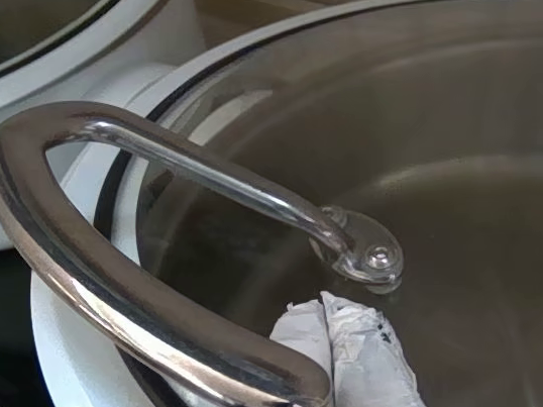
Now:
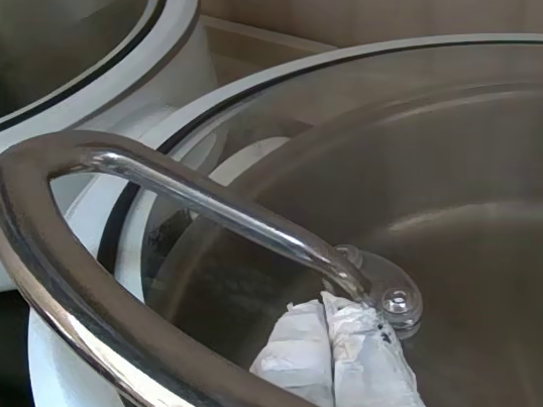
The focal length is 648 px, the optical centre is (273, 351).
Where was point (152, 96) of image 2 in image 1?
[137, 52]
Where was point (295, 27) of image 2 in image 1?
out of view
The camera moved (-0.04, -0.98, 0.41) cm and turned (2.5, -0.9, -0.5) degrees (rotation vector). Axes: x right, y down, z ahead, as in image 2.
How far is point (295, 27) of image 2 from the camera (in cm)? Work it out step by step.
Match in image 1: out of view, so can't triangulate
Estimated depth ≈ 61.1 cm
